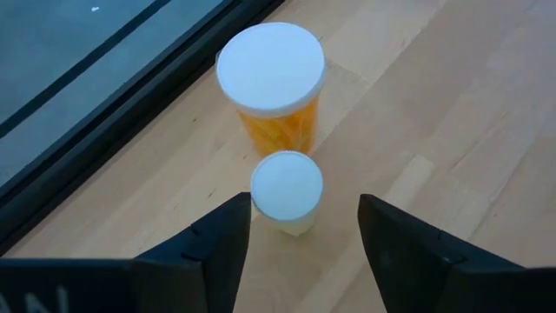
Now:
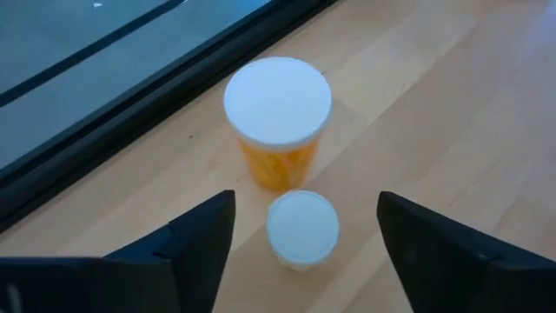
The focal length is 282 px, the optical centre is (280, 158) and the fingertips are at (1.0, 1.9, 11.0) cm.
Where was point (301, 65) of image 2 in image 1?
[292, 28]
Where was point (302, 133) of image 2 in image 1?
[298, 95]
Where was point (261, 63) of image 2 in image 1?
[251, 30]
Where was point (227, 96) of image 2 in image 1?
[219, 67]
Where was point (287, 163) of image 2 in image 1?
[287, 129]
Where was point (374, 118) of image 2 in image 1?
[376, 79]
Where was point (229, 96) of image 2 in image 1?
[221, 66]
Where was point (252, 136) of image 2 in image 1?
[247, 104]
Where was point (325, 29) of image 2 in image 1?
out of view
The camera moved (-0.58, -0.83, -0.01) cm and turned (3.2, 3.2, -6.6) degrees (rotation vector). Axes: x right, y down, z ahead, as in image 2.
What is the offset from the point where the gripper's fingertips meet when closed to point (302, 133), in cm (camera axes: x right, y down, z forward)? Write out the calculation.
In image 1: (298, 95)
Lens distortion: small
Without the rotation = (298, 95) rotated by (-3.2, -3.2, 6.6) degrees = (288, 113)
Shift in y = 113 - 133 = -20 px
Pixels from centre = 113 - 158 = -45 px
Depth = (focal length · move down - pixels from centre · move ahead) / shift = (282 · (-0.83) - (-45) · (-0.01)) / (-20) = (-234.06 - 0.45) / (-20) = -234.51 / (-20) = 11.7 cm
Right of the camera = (x - centre x) · depth / focal length = (302 - 280) · 11.7 / 282 = 0.9 cm
Down from the camera = (y - centre y) · depth / focal length = (133 - 158) · 11.7 / 282 = -1.0 cm
From the fingertips = (right, down, depth) - fingertips = (0.9, -1.0, 11.7) - (1.0, 1.9, 11.0) = (-0.1, -2.9, 0.7) cm
Between the fingers? no
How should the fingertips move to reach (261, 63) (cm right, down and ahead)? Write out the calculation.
In image 1: (251, 30)
Lens distortion: small
Without the rotation = (251, 30) rotated by (-3.2, -3.2, 6.6) degrees = (250, 45)
Shift in y = 45 - 63 = -18 px
Pixels from centre = 45 - 158 = -113 px
Depth = (focal length · move down - pixels from centre · move ahead) / shift = (282 · (-0.83) - (-113) · (-0.01)) / (-18) = (-234.06 - 1.13) / (-18) = -235.19 / (-18) = 13.1 cm
Right of the camera = (x - centre x) · depth / focal length = (261 - 280) · 13.1 / 282 = -0.9 cm
Down from the camera = (y - centre y) · depth / focal length = (63 - 158) · 13.1 / 282 = -4.4 cm
From the fingertips = (right, down, depth) - fingertips = (-0.9, -4.4, 13.1) - (1.0, 1.9, 11.0) = (-1.9, -6.3, 2.1) cm
Between the fingers? no
